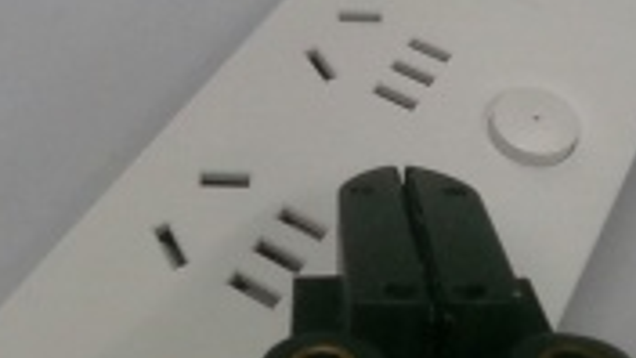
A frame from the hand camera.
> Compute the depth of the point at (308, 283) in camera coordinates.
Approximately 0.100 meters.
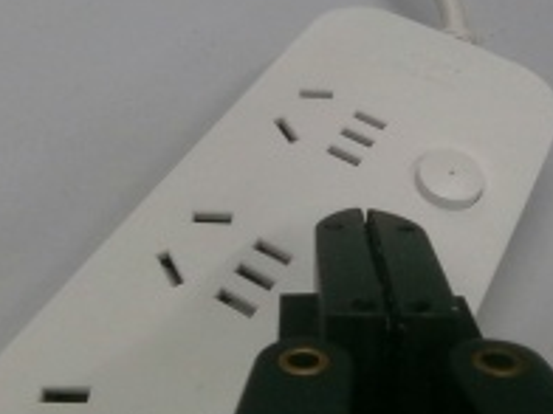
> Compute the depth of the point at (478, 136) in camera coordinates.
Approximately 0.136 meters.
